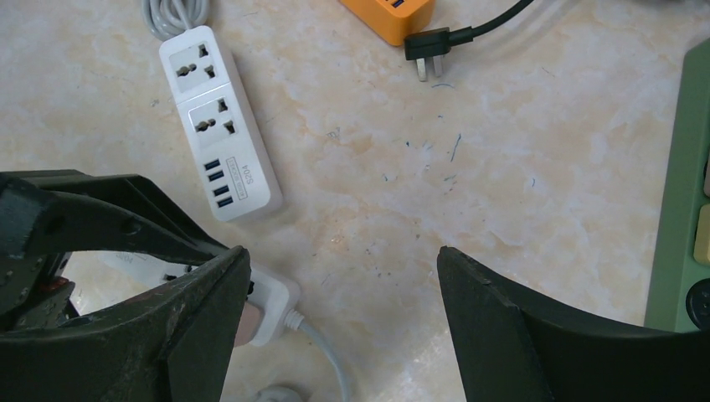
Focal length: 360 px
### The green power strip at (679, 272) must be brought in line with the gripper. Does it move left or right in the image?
Left

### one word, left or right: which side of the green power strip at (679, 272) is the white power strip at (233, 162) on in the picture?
Left

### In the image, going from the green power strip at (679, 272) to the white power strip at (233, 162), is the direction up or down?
Up

